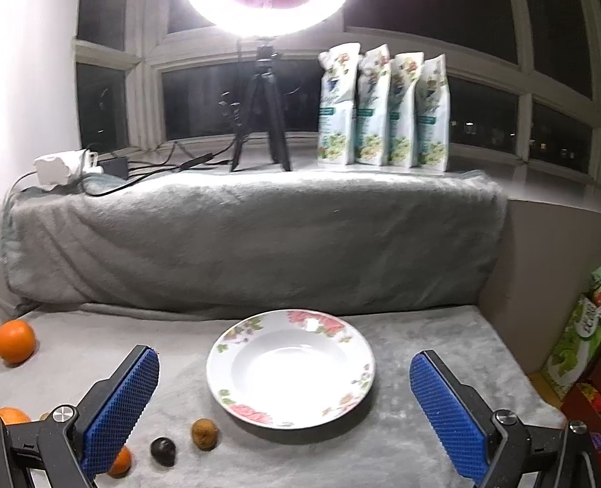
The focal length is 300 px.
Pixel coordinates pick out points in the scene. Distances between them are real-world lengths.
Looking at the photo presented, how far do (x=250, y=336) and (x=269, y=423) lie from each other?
5.34 inches

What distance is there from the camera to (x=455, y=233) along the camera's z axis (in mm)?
390

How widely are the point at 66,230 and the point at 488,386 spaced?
0.617 meters

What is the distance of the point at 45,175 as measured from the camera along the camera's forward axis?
1.243 feet

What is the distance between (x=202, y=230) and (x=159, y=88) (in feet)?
3.114

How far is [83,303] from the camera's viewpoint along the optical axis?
414 millimetres

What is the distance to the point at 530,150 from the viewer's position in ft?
3.574

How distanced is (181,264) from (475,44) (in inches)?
54.15

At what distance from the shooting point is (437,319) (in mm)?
410

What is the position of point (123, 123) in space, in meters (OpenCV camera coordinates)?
(-0.648, -0.463, 0.932)

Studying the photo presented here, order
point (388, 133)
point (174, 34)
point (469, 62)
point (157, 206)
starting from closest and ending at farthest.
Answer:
point (157, 206) → point (388, 133) → point (174, 34) → point (469, 62)

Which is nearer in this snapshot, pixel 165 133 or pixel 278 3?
pixel 278 3

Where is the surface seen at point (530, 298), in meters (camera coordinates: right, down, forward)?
(0.454, 0.097, 0.464)

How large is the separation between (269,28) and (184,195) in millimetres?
289

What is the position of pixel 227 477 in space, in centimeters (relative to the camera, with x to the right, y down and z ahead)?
(-6.1, 20.5, 20.3)

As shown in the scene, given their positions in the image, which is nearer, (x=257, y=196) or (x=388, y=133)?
(x=257, y=196)

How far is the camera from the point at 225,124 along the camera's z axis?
1084mm

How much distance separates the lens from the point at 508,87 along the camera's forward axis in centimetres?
97.3

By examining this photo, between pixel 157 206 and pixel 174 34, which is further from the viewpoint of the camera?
pixel 174 34

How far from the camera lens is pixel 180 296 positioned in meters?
0.406

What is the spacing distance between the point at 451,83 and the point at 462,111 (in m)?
0.128

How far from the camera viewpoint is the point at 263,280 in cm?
39.6

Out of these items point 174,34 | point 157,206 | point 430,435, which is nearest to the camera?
point 430,435
